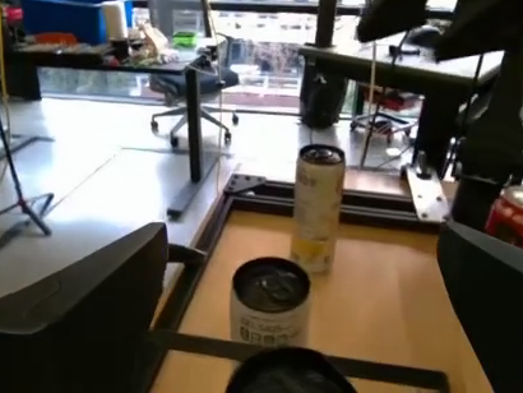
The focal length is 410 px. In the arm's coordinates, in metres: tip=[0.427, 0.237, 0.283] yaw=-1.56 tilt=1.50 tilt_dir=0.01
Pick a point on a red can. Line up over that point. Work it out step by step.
Red can: at (521, 222)
Spot straight below the gripper: below the image
Offset right in the image ≈ 0.272 m
Offset up in the image ≈ 0.290 m
Image right, in the arm's axes = (cos(yaw), sin(yaw)) = (cos(-1.56), sin(-1.56)) = (0.011, -1.000)
Image up, in the arm's axes = (-sin(yaw), cos(yaw)) = (1.000, 0.011)
Move = offset right × image right + offset up × image up = 0.272 × (0.011, -1.000) + 0.290 × (1.000, 0.011) = (0.293, -0.269) m
Goal = tip + move = (0.427, 0.237) + (0.293, -0.269) = (0.720, -0.032) m
Length of the move = √(0.293² + (-0.269)²) = 0.398 m
Lined up to begin with (within 0.02 m)? 0.398 ≥ 0.02, so no
